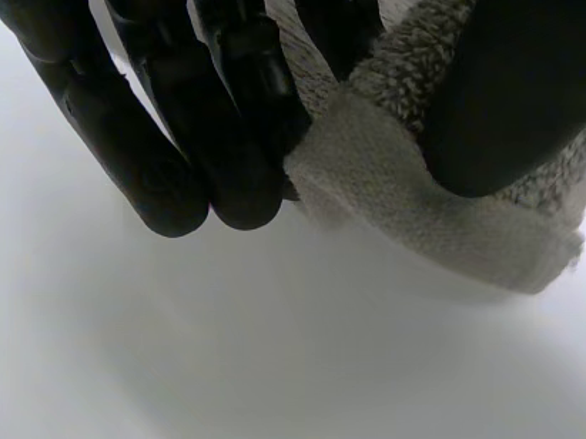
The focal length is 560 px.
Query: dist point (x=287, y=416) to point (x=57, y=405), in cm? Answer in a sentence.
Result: The distance separating point (x=287, y=416) and point (x=57, y=405) is roughly 8.8 centimetres.
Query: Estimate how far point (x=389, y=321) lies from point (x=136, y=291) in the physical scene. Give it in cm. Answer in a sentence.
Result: The estimated distance from point (x=389, y=321) to point (x=136, y=291) is 9.9 centimetres.
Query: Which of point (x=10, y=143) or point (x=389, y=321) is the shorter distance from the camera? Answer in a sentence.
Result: In this photo, of point (x=10, y=143) and point (x=389, y=321), the one closer to the camera is point (x=389, y=321).
